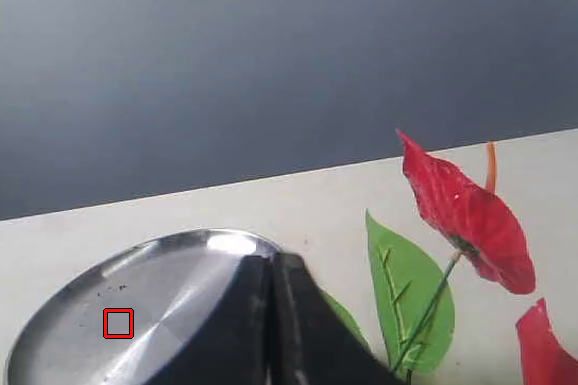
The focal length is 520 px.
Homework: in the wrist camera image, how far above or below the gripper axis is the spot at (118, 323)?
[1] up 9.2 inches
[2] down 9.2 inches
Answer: [2]
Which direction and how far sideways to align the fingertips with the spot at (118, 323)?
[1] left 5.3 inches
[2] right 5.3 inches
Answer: [1]
